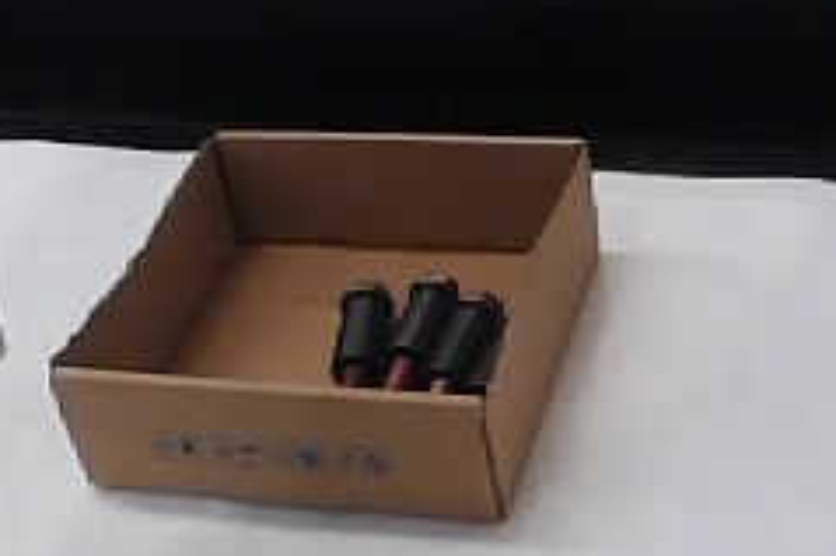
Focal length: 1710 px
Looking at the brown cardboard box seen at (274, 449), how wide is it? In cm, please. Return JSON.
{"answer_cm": 16.0}

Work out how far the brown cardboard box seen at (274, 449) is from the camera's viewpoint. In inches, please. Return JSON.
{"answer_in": 21.2}

